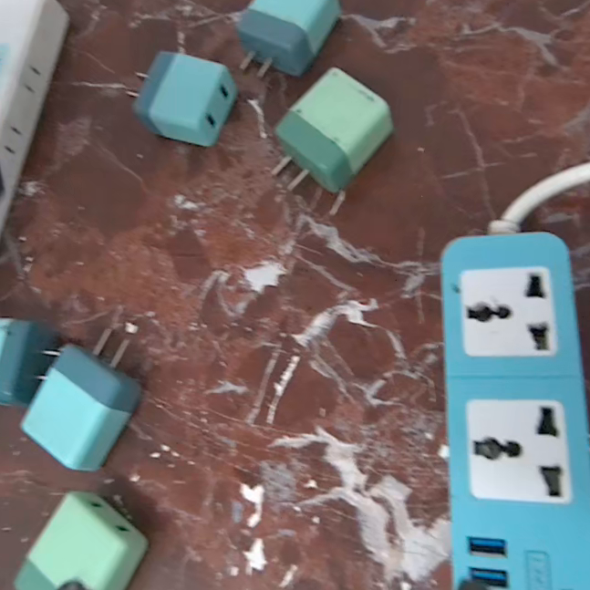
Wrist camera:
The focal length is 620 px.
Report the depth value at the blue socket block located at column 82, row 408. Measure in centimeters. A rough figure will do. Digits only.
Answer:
30
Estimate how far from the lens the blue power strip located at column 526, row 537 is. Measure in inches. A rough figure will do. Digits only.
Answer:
9
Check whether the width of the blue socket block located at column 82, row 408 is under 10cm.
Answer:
yes
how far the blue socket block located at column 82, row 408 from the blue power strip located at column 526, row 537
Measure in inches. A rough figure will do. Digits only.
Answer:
8
